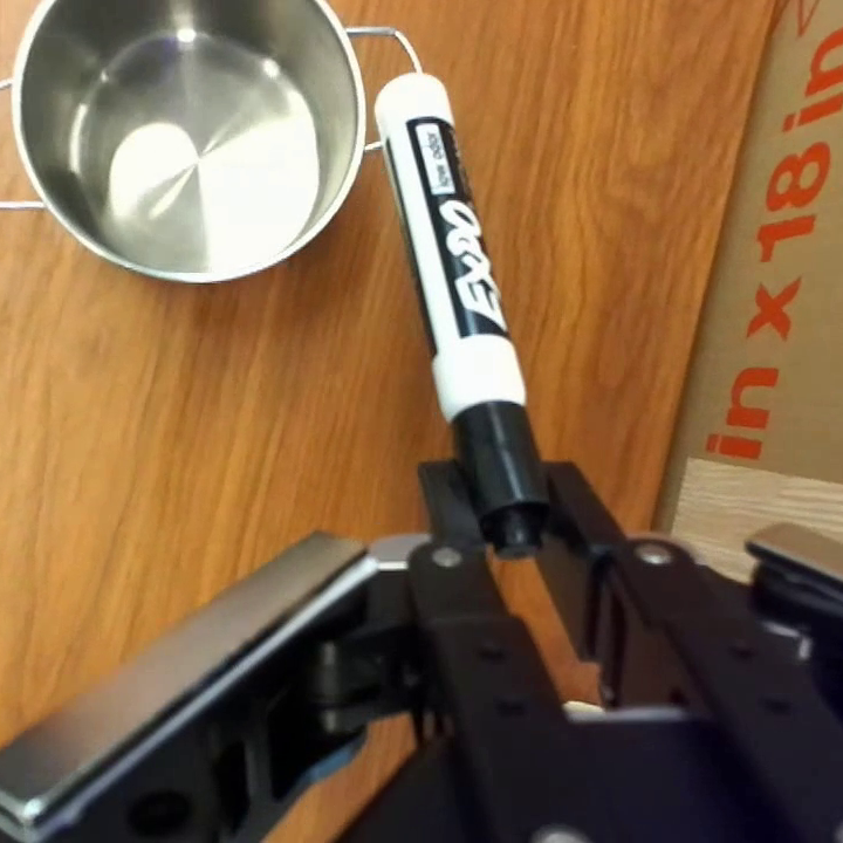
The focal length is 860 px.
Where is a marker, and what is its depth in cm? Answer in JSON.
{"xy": [479, 376], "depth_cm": 16.7}
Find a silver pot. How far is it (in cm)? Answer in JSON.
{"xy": [187, 97], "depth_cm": 29.7}
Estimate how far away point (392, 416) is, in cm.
31.7
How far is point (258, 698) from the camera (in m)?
0.098
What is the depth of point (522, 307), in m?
0.321
